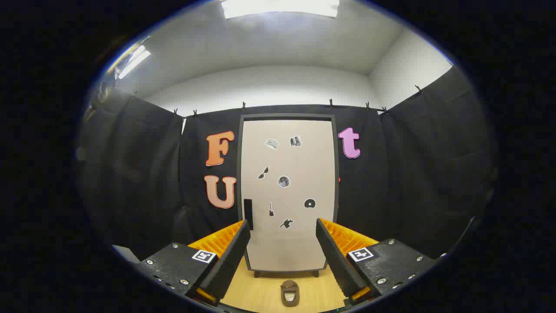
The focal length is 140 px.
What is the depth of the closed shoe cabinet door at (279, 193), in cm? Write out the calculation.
True span ~ 34.5 cm
Endpoints: (240, 193), (338, 193)
Span in the image = 338 - 240 = 98 px
Depth = focal length * true span / span in the image = 140 * 34.5 / 98 = 49.3 cm
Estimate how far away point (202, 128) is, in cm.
114.9
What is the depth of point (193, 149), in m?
1.096
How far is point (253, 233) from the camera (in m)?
0.463
